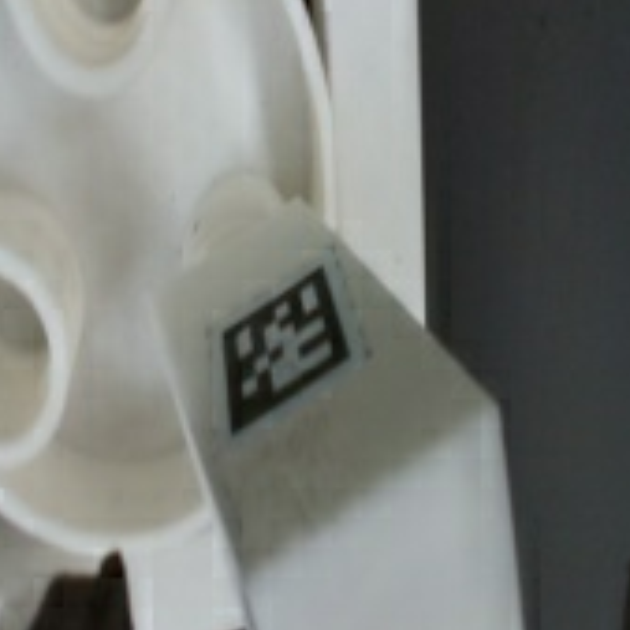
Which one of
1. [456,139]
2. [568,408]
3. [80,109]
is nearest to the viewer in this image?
[80,109]

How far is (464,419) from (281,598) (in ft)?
0.091

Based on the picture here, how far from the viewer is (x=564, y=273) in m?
0.188

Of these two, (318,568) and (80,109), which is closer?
(318,568)

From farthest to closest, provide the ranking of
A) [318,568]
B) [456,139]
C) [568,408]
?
[568,408] → [456,139] → [318,568]

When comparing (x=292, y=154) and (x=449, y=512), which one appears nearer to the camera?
(x=449, y=512)

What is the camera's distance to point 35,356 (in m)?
0.166

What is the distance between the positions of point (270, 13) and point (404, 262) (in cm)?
4.8

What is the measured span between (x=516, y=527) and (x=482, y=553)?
0.139m

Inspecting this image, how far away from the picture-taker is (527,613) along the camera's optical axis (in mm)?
221

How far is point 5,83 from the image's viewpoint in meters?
0.146

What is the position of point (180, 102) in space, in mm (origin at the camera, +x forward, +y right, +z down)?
(154, -35, -31)

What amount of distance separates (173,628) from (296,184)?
3.00 inches

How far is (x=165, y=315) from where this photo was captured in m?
0.124

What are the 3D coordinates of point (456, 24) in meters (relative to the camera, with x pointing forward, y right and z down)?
(0.163, 0.040, -0.046)

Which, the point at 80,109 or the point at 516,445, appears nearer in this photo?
the point at 80,109

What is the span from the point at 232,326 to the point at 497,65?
3.83 inches

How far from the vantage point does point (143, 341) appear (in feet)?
0.553

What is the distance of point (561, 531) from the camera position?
21.4cm

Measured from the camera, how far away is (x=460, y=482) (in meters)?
0.079

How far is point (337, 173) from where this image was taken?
139 mm

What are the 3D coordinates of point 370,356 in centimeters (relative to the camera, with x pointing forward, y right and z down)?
(9.3, 0.9, 0.4)

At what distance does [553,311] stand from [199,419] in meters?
0.134
